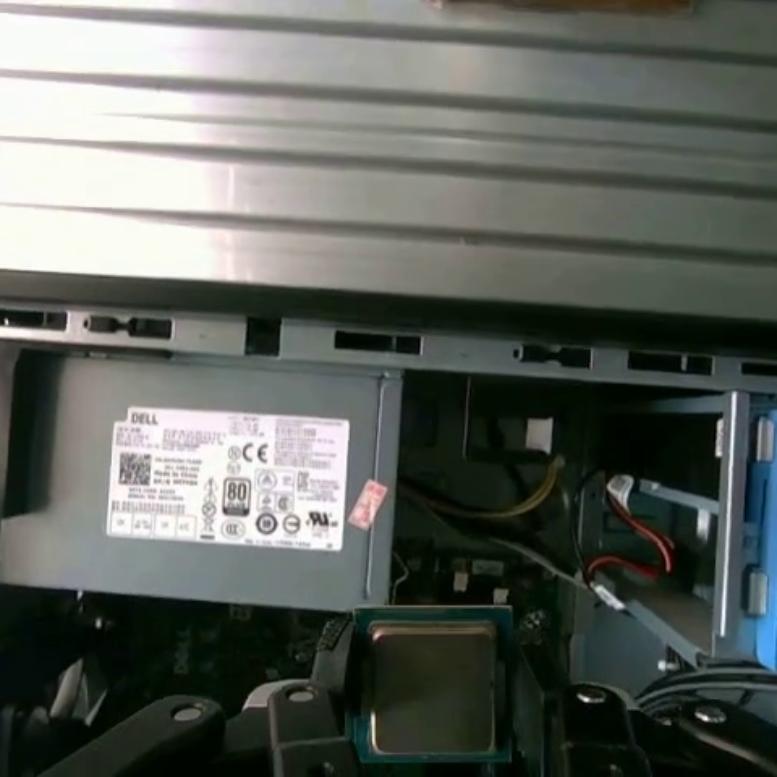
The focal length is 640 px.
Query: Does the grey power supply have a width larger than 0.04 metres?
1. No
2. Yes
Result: 2
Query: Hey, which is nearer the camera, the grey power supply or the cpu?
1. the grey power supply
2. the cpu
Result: 2
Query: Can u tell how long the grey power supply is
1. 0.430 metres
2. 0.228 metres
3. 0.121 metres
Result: 3
